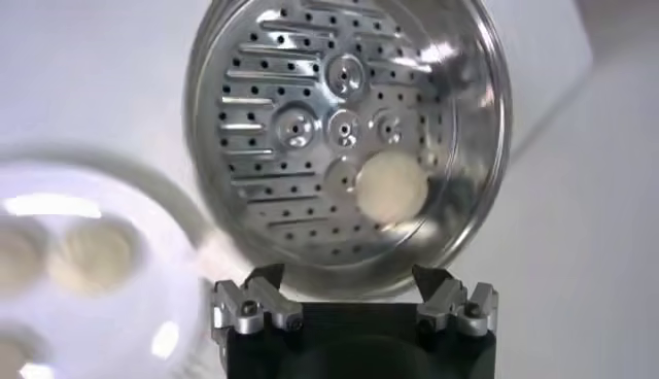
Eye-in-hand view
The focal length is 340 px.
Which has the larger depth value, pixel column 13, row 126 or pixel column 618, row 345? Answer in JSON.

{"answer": "pixel column 618, row 345"}

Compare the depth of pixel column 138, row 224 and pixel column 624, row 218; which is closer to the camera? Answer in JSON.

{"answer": "pixel column 138, row 224"}

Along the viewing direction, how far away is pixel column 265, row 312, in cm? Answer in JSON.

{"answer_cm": 14.9}

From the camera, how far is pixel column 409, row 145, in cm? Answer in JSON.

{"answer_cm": 37.2}

